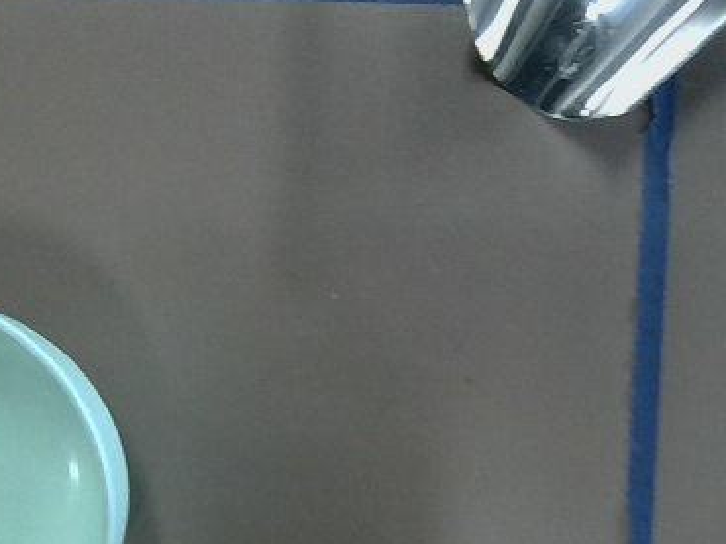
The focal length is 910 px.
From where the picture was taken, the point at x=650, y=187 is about 32cm away.
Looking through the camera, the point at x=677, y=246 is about 31cm away.
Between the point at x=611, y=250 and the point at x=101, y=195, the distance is 19cm.
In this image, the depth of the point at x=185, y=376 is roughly 34cm.
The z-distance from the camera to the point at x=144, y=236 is 34cm.
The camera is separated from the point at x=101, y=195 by 34cm.
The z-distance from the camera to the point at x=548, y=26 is 31cm.
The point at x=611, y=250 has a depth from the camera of 32cm.
